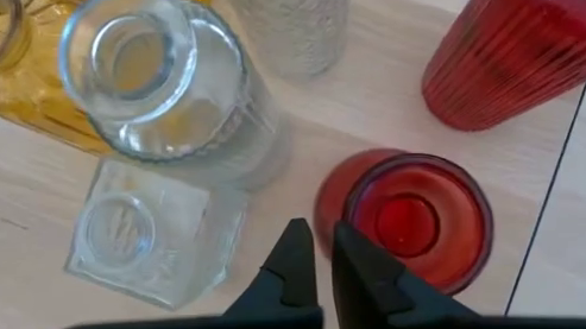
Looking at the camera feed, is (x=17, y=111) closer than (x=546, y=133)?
Yes

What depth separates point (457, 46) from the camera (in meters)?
0.159

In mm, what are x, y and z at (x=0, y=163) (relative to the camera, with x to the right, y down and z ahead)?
(-187, -1, 243)

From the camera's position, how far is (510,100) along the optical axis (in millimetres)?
156

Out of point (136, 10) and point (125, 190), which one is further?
point (125, 190)

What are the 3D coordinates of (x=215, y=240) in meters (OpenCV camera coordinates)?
(-0.037, 0.036, 0.182)

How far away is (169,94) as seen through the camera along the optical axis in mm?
99

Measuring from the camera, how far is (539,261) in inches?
9.60

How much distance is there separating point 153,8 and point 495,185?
0.640 ft

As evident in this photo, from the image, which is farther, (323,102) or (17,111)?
(323,102)

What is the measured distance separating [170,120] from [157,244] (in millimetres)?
64

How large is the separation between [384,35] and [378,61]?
1.8cm

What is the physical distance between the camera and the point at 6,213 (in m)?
0.292

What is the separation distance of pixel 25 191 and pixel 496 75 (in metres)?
0.267

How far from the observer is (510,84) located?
5.58 inches

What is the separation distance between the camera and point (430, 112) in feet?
0.728

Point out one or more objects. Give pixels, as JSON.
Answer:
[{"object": "round red vase", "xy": [417, 220]}]

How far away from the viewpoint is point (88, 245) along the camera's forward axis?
150 mm
